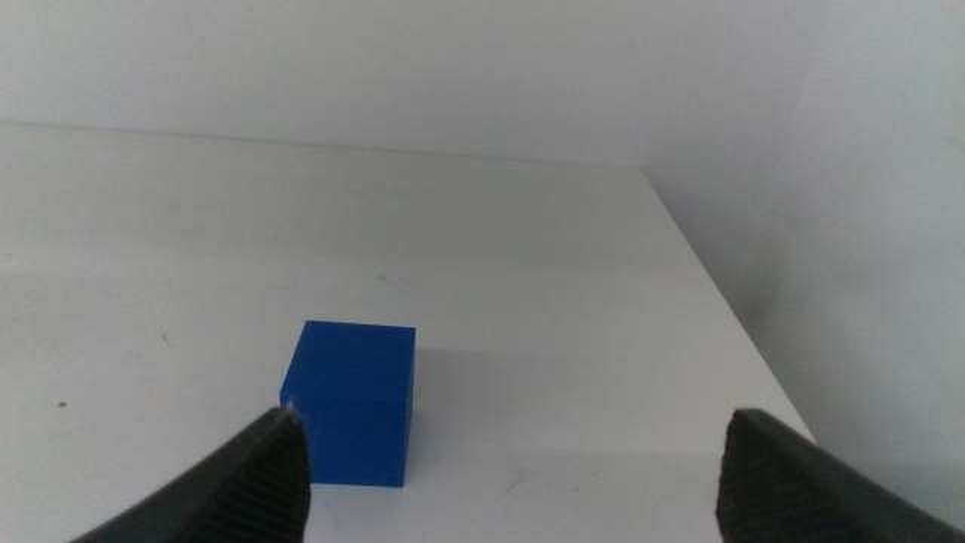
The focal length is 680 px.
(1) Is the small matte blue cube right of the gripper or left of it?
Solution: Left.
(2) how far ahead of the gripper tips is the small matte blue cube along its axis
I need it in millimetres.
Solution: 138 mm.
